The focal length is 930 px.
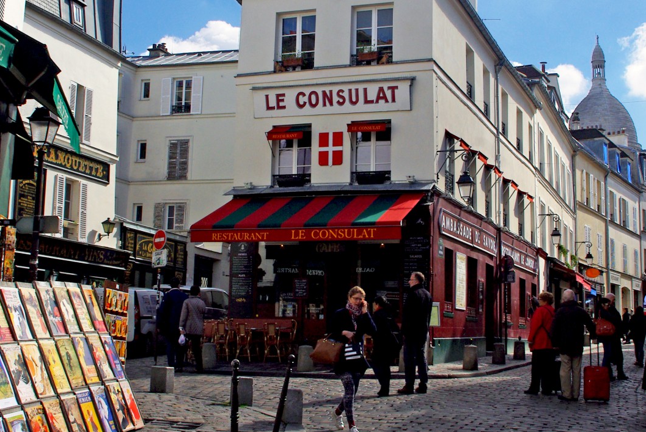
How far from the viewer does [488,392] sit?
14459mm

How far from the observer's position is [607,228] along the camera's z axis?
161 ft

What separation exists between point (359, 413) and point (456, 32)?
55.5 feet

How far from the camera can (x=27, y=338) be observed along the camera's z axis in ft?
24.4

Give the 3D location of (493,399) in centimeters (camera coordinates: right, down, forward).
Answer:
(245, 262, 1345)

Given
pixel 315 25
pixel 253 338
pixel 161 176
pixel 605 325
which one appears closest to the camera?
pixel 605 325

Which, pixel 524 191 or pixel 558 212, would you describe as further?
pixel 558 212

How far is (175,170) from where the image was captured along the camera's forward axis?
3623 centimetres

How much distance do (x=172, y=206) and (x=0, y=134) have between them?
24.3 meters

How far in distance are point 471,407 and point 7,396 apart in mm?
7136

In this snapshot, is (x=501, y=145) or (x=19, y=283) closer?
(x=19, y=283)

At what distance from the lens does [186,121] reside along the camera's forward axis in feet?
119

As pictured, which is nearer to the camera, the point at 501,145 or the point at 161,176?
the point at 501,145

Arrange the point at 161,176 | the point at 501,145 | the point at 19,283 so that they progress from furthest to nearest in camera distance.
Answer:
the point at 161,176
the point at 501,145
the point at 19,283

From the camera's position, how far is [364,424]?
34.3 ft

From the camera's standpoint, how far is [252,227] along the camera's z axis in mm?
21721

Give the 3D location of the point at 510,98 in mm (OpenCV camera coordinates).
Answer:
(6619, -4160, 32663)

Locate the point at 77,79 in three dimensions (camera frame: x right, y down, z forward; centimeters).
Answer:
(-732, -410, 2764)

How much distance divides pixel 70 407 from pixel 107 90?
22437mm

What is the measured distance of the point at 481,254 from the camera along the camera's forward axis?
28.3 metres

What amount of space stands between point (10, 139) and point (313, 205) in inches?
444

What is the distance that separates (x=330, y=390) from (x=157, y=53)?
96.3 feet

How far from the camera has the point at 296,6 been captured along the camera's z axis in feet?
82.1
